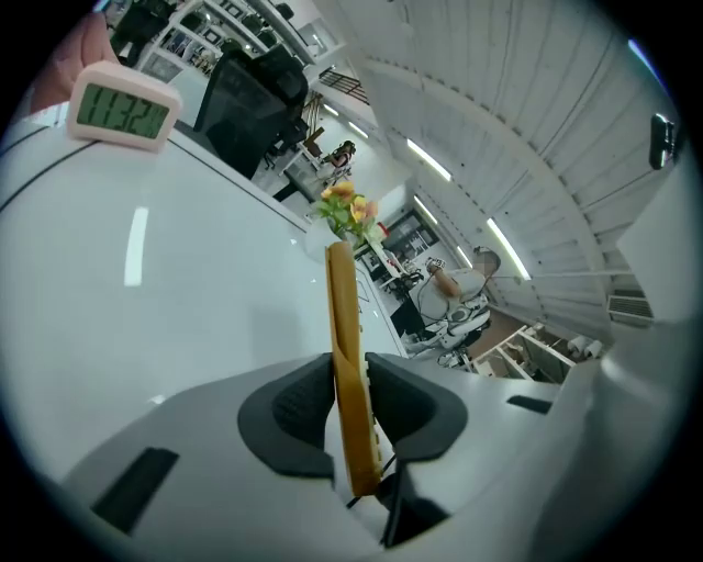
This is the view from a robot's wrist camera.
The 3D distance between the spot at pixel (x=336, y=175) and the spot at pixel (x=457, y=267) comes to 4.2 m.
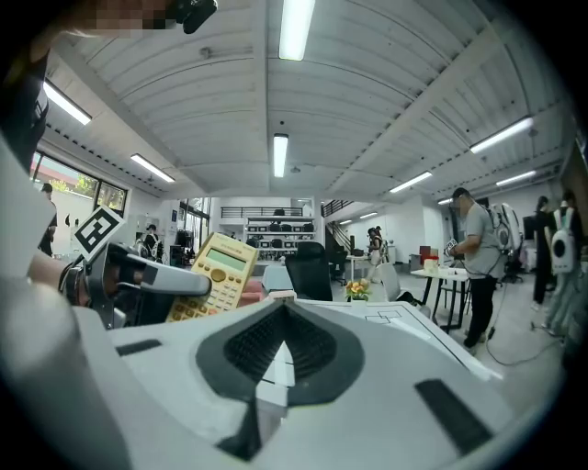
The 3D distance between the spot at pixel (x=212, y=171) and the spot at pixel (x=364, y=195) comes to 4.6 m.
